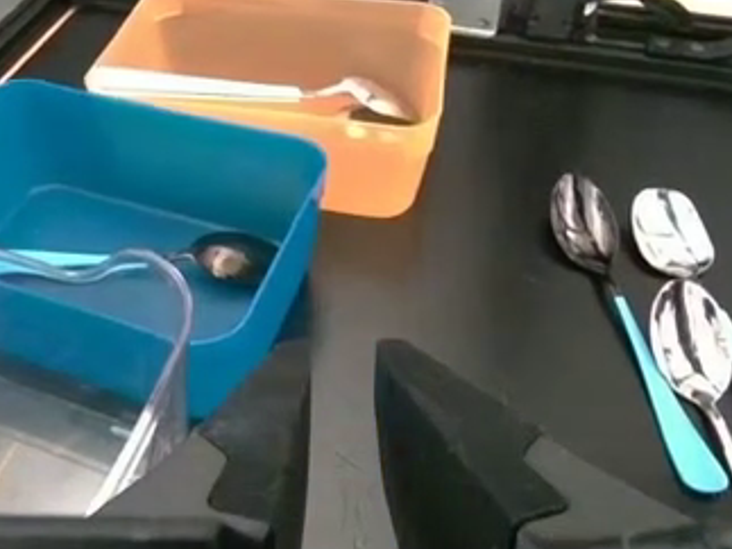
Pick the farther one: the spot at pixel x=347, y=513 or the spot at pixel x=5, y=107.
The spot at pixel x=5, y=107 is the more distant one.

Is the spot at pixel x=574, y=502 nearer to the camera than the spot at pixel x=227, y=150, or the other way round?
Pretty sure it's the spot at pixel x=574, y=502.

Distance of the spot at pixel x=574, y=502 relative to the spot at pixel x=628, y=432?
Estimated: 281 mm.

How far off is the spot at pixel x=211, y=427 from whoever took this picture?
Roughly 74 mm from the viewpoint.

How far does the camera sit from the spot at pixel x=64, y=475?
About 288 mm.

How much distance separates the camera from the spot at pixel x=628, y=432?
Approximately 326 mm.

